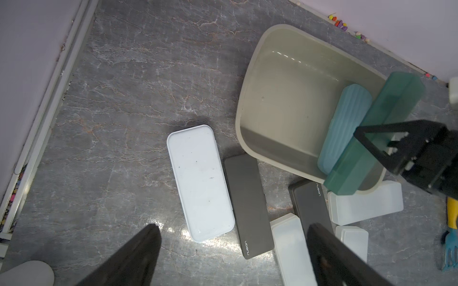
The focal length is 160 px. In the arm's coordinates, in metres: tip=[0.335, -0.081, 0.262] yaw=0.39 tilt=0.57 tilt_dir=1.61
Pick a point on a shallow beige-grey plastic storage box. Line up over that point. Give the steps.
Shallow beige-grey plastic storage box: pixel (299, 72)
Going straight down, the gripper lands at: (205, 175)
Error right in the picture ≈ 0.223 m
Error up in the picture ≈ 0.224 m
Picture right, in the arm's axes = (cos(yaw), sin(yaw)) = (cos(0.39), sin(0.39)) = (0.925, 0.380)
Picture up, in the arm's axes = (-sin(yaw), cos(yaw)) = (-0.380, 0.925)
Move = error right × picture right + error up × picture up = 0.223 × (0.925, 0.380) + 0.224 × (-0.380, 0.925) = (0.121, 0.292) m
Target = tip + move = (0.335, -0.081) + (0.121, 0.292) = (0.456, 0.211) m
Distance to move = √(0.121² + 0.292²) = 0.316 m
Lined up to begin with (within 0.02 m)? 0.316 ≥ 0.02, so no
